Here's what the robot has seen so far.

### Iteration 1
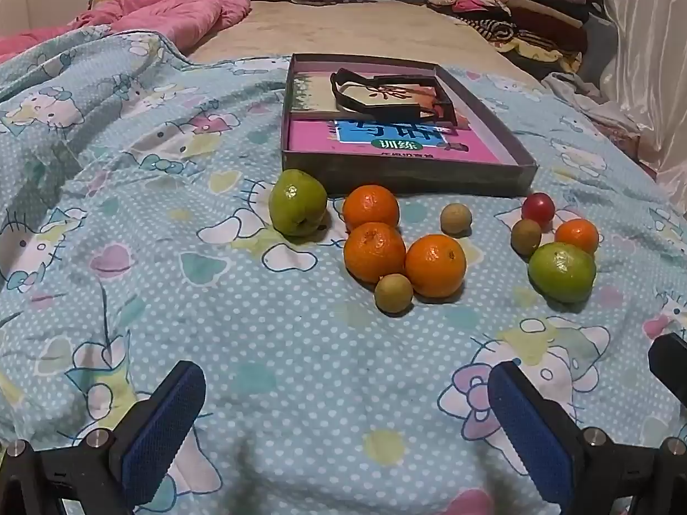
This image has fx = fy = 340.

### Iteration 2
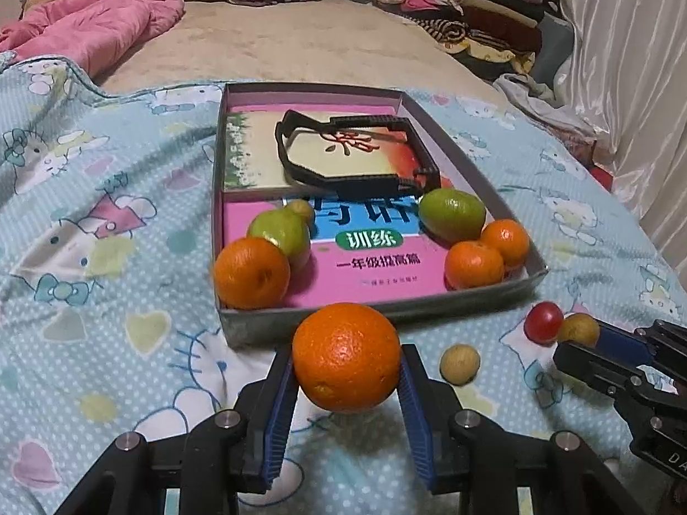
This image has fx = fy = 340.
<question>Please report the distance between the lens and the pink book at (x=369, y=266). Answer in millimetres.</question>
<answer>The pink book at (x=369, y=266) sits about 231 millimetres away.</answer>
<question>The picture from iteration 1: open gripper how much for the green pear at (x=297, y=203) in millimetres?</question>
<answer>It measures about 39 millimetres.</answer>
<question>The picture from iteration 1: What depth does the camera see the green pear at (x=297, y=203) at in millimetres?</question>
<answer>The depth is 216 millimetres.</answer>
